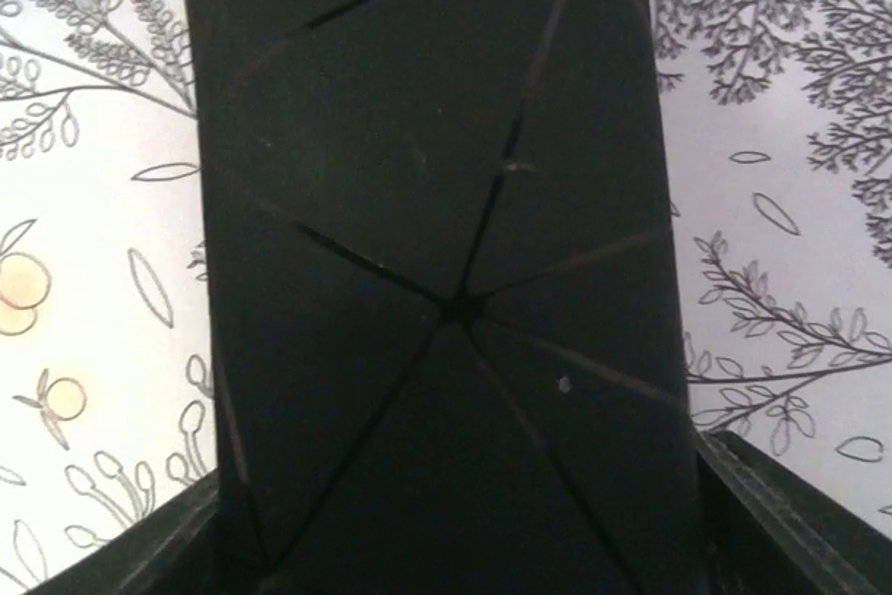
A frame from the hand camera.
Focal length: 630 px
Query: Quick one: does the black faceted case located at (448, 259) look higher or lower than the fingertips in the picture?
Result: In the picture, the black faceted case located at (448, 259) appears higher than the fingertips.
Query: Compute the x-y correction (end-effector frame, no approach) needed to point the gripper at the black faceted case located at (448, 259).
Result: 0.6 centimetres to the left and 4.3 centimetres up.
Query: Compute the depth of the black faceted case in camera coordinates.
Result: Its depth is about 6.5 centimetres.
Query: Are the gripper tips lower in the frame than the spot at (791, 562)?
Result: No.
